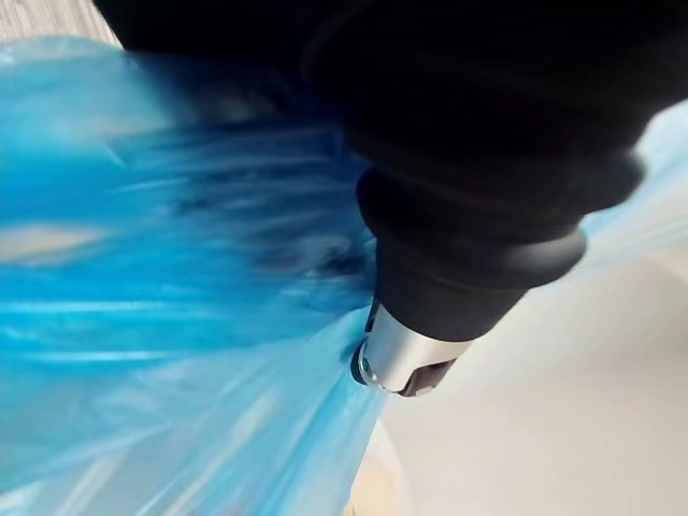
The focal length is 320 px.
Looking at point (131, 392) and point (472, 195), what sits nearer the lens is point (472, 195).
Point (81, 389) appears at a camera distance of 0.148 m.
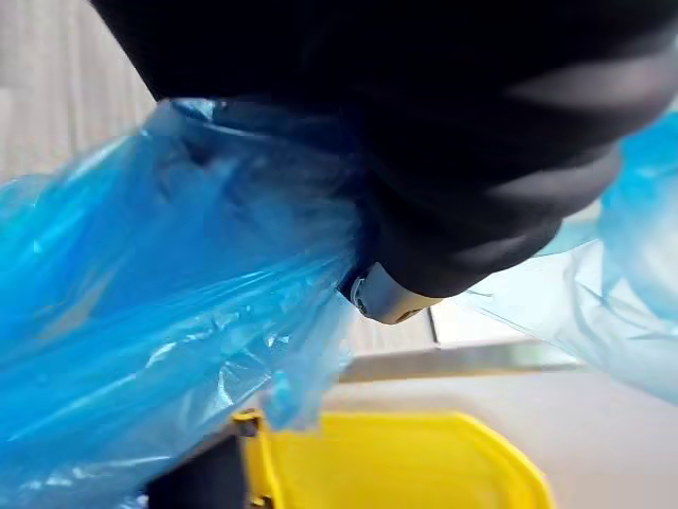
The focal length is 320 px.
Looking at point (515, 169) and point (229, 104), what sits nearer the lens is point (515, 169).
Point (553, 228) appears at a camera distance of 0.079 m.
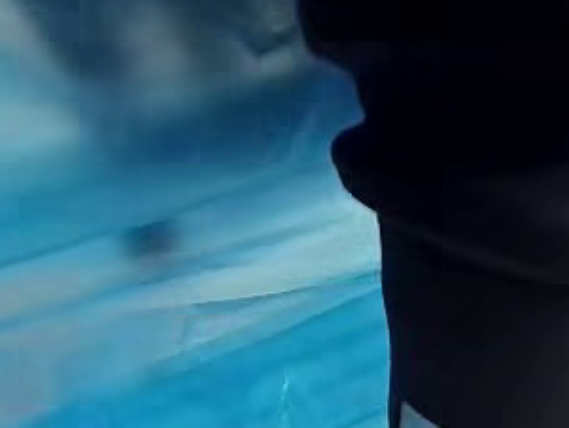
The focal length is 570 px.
Point (543, 209) appears at a camera distance of 0.101 m.
